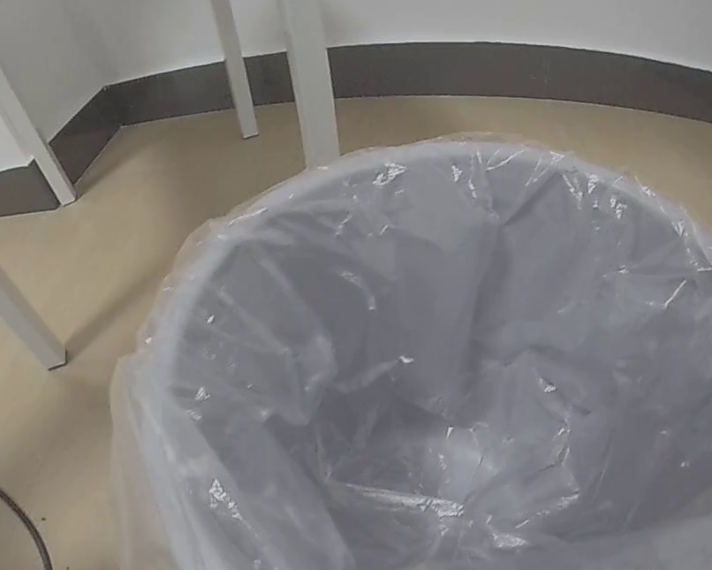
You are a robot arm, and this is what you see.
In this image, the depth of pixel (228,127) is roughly 80 cm.
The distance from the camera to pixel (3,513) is 31 cm.
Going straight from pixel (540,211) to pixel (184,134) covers 74 cm.
